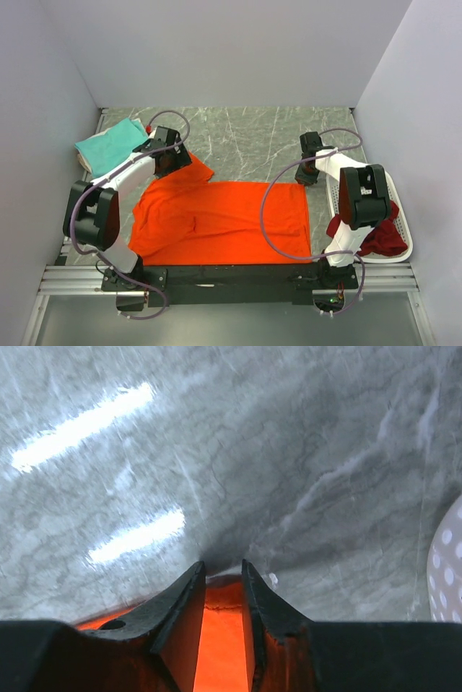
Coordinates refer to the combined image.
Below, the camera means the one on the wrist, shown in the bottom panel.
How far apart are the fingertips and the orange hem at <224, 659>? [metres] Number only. 0.065
